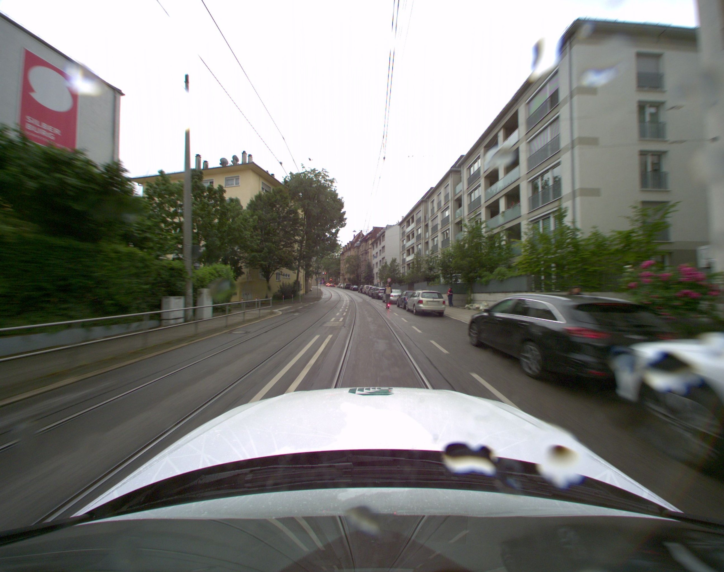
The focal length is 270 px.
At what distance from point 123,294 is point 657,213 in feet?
70.8

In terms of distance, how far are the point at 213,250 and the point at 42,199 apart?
49.2 feet

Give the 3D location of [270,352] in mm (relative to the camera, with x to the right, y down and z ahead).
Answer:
(-2367, 1628, 6616)

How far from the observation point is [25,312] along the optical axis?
651 cm

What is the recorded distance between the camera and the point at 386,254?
66.2 metres

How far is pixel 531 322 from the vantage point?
4.91 meters

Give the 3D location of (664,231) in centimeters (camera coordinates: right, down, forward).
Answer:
(1647, -288, 1499)

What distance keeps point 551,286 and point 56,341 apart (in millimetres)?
18792

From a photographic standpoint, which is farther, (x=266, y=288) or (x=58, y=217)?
(x=266, y=288)

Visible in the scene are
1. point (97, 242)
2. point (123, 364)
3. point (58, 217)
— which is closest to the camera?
point (123, 364)

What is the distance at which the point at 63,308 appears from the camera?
282 inches

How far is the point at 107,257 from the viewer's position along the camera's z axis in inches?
315

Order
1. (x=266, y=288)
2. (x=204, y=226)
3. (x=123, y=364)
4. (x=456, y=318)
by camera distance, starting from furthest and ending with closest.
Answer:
(x=266, y=288), (x=204, y=226), (x=456, y=318), (x=123, y=364)

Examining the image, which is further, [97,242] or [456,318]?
[456,318]

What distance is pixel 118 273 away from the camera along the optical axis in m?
8.36

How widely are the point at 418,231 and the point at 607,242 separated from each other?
111 ft

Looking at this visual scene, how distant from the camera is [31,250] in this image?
249 inches

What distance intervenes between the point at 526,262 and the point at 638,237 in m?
6.45

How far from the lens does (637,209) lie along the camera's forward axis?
48.6 ft

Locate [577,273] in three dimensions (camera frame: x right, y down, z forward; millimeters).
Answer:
(10467, -539, 13492)

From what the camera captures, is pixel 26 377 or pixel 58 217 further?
pixel 58 217

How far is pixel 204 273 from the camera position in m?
13.4

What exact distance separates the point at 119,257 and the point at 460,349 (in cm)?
1043
